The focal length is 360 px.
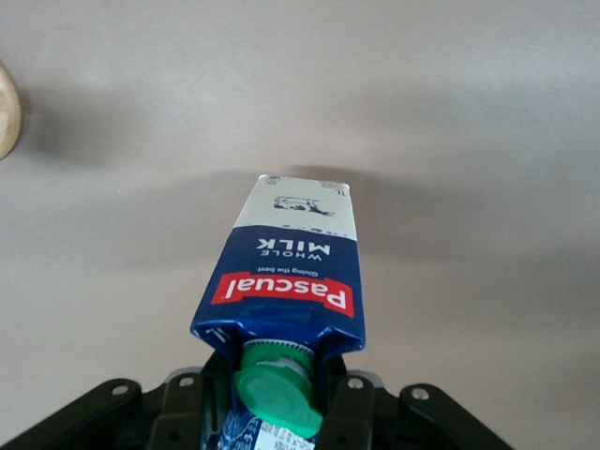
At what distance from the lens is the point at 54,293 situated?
1.406 feet

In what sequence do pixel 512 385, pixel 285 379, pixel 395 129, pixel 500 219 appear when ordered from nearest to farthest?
pixel 285 379 → pixel 395 129 → pixel 500 219 → pixel 512 385

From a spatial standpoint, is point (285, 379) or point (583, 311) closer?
point (285, 379)

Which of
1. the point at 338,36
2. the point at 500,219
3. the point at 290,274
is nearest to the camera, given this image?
the point at 290,274

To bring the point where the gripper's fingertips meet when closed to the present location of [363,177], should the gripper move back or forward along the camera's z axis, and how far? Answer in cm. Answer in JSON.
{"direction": "forward", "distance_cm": 20.8}

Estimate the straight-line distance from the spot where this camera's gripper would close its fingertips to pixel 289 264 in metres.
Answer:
0.046

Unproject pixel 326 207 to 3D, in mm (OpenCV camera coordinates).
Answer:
(15, -14, 230)

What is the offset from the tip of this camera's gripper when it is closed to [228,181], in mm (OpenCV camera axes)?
(-67, -112, 214)

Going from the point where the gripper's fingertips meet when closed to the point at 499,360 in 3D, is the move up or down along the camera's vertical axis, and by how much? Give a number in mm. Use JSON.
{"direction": "down", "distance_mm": 98}

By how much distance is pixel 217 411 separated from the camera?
0.417 ft

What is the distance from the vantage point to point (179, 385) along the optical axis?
4.51 inches

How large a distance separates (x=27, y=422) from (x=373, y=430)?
59.4 cm

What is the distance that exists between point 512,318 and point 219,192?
0.363 meters

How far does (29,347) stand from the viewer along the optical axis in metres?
0.455

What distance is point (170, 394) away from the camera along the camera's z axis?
11.0cm

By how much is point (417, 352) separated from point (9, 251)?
0.492 metres

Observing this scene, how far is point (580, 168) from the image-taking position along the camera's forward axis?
0.362 meters

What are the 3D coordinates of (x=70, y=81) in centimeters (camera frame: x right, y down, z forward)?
(-22.5, -14.4, 35.0)

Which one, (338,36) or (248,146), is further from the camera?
(248,146)

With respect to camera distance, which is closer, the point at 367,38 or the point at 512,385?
the point at 367,38

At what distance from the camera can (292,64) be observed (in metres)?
0.340

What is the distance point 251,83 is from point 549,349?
1.495ft

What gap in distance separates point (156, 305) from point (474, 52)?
1.407 feet

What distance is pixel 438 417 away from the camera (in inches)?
3.87

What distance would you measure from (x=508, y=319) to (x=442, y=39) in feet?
1.031

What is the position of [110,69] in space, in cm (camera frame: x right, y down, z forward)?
(-18.5, -15.3, 34.5)

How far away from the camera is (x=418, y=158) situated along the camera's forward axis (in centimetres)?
36.5
